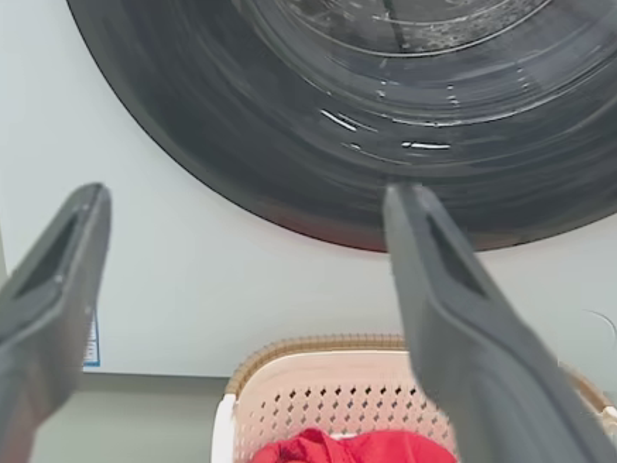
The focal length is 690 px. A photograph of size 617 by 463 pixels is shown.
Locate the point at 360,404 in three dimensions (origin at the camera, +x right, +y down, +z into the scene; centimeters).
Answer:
(4.2, 14.2, 58.2)

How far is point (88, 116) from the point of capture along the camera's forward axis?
1.599 feet

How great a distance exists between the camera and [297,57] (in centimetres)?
48.2

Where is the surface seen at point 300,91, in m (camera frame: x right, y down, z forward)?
(-0.006, -0.099, 0.485)

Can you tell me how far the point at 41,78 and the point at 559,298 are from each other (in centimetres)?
47.3

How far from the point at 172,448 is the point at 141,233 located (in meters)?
0.20

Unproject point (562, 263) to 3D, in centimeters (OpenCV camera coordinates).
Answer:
(21.4, 2.6, 60.6)

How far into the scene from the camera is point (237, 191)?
0.51 m

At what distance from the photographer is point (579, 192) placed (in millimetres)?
519

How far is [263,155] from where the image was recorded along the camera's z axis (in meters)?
0.49

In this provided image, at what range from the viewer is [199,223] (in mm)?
552

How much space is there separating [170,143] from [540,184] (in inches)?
10.58

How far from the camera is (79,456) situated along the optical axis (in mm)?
597

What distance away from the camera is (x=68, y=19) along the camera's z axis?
440 millimetres

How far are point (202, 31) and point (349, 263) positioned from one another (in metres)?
0.23

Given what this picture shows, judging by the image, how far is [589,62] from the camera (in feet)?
1.64
